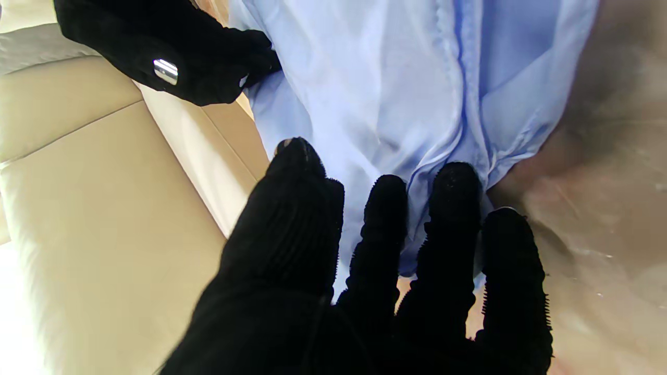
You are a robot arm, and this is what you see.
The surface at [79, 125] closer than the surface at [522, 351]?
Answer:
no
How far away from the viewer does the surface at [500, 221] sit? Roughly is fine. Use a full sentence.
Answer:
The depth at the surface at [500, 221] is 4 inches.
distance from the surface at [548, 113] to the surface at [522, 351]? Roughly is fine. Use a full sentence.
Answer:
The vector from the surface at [548, 113] to the surface at [522, 351] has a length of 3 inches.
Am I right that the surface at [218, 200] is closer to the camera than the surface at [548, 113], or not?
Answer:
no
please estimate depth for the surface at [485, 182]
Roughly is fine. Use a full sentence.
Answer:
The surface at [485, 182] sits 5 inches from the camera.
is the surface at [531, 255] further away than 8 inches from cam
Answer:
no
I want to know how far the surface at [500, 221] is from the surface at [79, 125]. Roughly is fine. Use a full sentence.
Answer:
In the real scene, the surface at [500, 221] and the surface at [79, 125] are separated by 25 inches, point to point.
